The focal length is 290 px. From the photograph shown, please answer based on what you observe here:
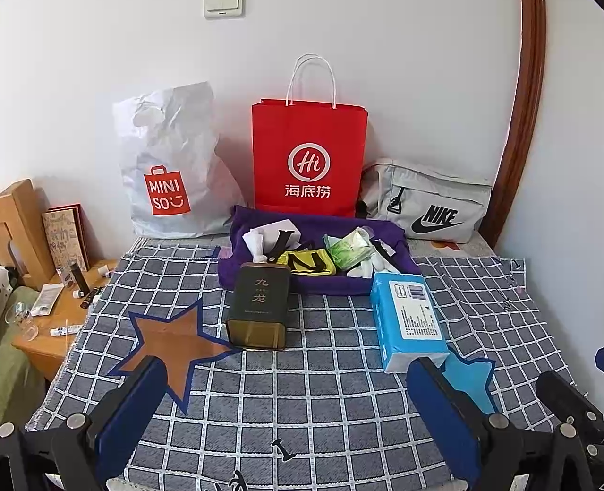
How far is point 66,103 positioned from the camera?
1.698 feet

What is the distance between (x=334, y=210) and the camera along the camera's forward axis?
25.52 inches

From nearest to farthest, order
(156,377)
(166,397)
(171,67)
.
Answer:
(156,377) < (166,397) < (171,67)

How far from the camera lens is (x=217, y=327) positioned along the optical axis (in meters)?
0.413

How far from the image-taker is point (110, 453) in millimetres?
53

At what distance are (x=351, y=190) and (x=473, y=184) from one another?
32.5 cm

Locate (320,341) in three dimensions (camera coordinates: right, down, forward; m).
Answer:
(0.029, 0.141, 0.410)

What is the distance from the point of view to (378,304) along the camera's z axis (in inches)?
16.77

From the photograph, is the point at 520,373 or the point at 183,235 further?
the point at 183,235

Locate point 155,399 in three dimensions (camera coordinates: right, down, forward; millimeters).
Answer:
(-55, 57, 88)

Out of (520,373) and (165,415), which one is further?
(520,373)

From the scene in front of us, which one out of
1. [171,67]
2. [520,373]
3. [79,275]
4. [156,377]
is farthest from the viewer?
[79,275]

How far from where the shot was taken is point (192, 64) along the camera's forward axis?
0.537m

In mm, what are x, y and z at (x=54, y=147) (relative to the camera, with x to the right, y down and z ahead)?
(-702, -313, 576)

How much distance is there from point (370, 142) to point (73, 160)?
2.675 feet

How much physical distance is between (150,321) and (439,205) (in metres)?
0.641

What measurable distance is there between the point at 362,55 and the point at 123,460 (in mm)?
743

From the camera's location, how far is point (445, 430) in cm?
7.3

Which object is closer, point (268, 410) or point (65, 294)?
point (268, 410)

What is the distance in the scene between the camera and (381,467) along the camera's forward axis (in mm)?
255

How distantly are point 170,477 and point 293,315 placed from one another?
300mm

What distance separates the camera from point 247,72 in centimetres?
56.6

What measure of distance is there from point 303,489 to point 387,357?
20.3 centimetres
